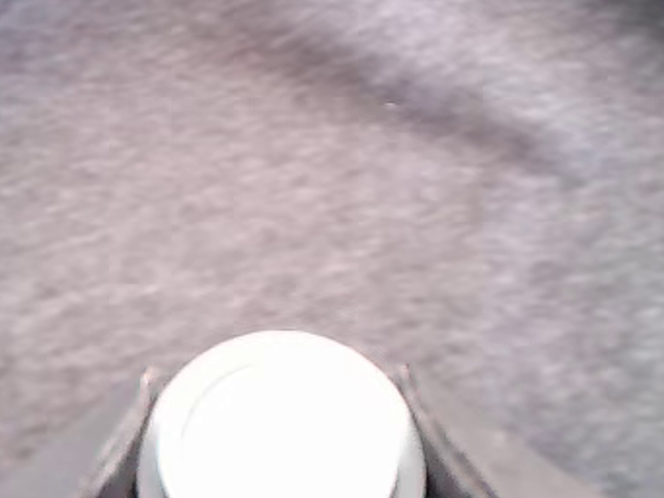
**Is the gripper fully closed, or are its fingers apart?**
The gripper's fingers are apart, with a round white object between them.

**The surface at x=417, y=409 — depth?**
about 11.7 centimetres

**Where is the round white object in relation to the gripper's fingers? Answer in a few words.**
Between the gripper's fingers

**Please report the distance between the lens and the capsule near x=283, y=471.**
about 10.3 centimetres

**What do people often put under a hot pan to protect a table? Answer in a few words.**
A trivet or heatproof mat

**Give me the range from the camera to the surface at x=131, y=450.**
about 10.9 centimetres

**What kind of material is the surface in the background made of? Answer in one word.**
Fabric

